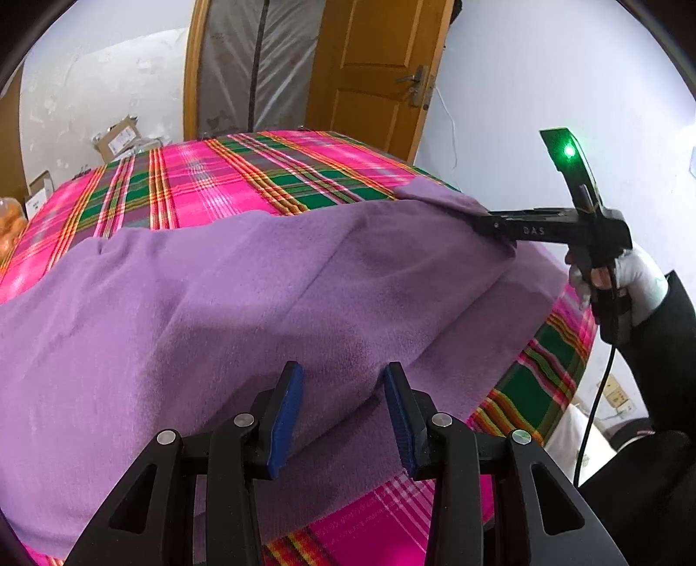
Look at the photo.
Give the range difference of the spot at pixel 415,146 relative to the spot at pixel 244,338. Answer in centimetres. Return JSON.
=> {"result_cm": 80}
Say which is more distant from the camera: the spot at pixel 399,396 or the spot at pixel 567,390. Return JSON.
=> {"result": "spot at pixel 567,390"}
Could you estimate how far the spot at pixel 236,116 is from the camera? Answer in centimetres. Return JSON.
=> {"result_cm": 128}
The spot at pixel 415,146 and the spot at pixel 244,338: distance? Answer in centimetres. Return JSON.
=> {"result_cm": 107}
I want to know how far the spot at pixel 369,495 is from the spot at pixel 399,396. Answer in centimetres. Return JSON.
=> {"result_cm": 5}
